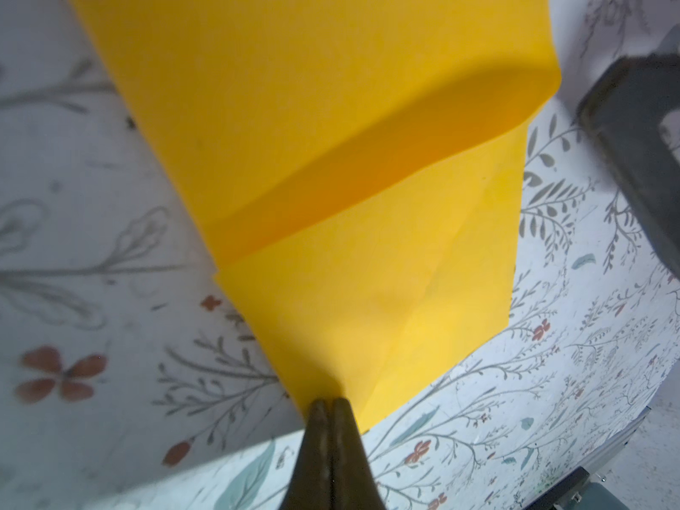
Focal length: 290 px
**How far is the paper at [369, 287] from where the picture was taken? A rough figure will do. Tell me briefly.**
About 0.08 m from the camera.

**How far is the spot at pixel [538, 418] from where the picture was taken? A rough figure will do. Tell me briefly.**
Approximately 0.22 m.

**Which of the two, the spot at pixel [463, 443] or the spot at pixel [126, 412], is further from the camera? Tell me briefly.**
The spot at pixel [463, 443] is the farther one.

**What's the z-distance of the spot at pixel [409, 34] from the camera? A rough figure will do. Tell me briefly.**
About 0.06 m.

**Tell me the distance from the viewpoint to the spot at pixel [622, 333]. A rough figure will do. Tell me briefly.**
The camera is 0.23 m from the spot at pixel [622, 333].

**farther from camera: the spot at pixel [580, 470] than the spot at pixel [202, 355]?**
yes

